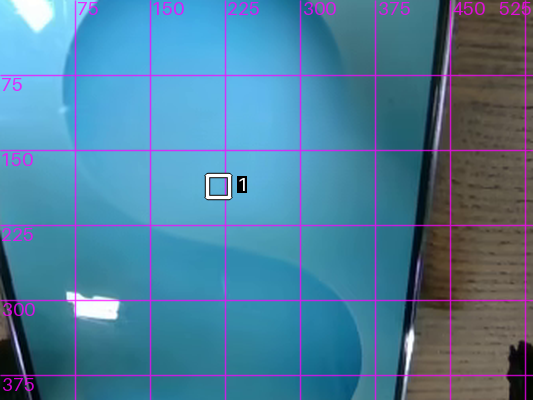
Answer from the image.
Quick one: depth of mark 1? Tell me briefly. 86 millimeters, roughly.
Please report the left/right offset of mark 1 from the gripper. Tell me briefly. Probably 10 millimeters to the left.
